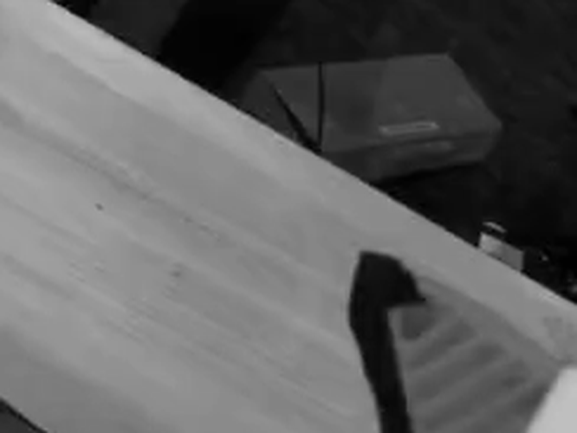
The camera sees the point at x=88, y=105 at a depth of 48.1 cm.
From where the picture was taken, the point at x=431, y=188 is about 213.2 cm away.
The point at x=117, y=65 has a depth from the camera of 51.0 cm.
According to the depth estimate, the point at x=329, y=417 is 46.1 cm from the camera.
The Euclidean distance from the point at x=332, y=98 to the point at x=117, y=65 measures 141.6 cm.
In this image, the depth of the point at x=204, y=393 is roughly 42.4 cm.
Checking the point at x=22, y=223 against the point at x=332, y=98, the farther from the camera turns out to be the point at x=332, y=98.
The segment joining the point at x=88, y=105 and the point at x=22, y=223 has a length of 9.5 cm.
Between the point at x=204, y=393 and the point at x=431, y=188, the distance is 175.4 cm.
